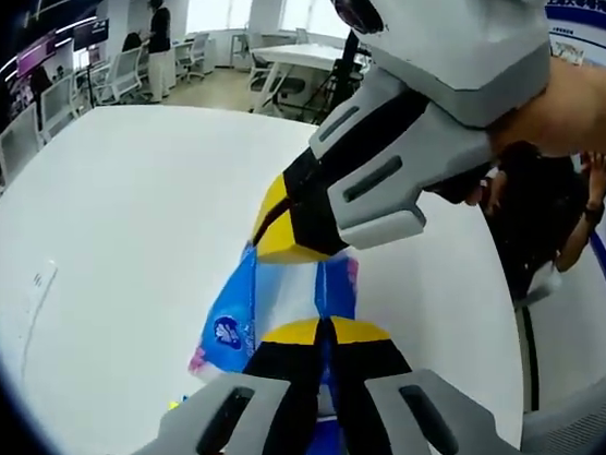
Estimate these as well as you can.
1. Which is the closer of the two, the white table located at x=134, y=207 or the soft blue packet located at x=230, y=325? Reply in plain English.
the soft blue packet
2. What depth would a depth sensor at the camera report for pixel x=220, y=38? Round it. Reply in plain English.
314 cm or so.
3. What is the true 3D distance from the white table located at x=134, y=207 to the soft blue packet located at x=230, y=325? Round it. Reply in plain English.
That's roughly 23 cm.
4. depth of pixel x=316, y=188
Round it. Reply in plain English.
Close to 11 cm.
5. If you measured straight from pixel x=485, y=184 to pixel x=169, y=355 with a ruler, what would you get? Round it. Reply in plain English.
I get 98 cm.
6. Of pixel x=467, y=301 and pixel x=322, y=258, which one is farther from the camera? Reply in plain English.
I think pixel x=467, y=301.
